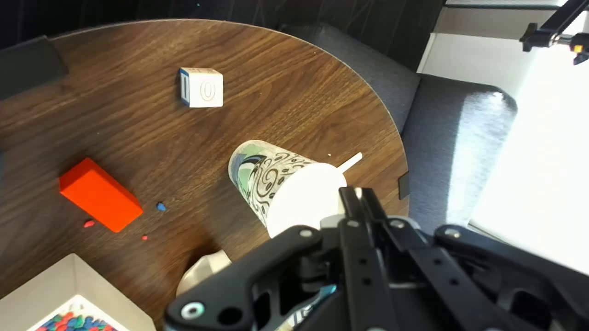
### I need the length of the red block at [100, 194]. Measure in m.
0.066

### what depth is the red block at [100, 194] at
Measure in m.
0.278

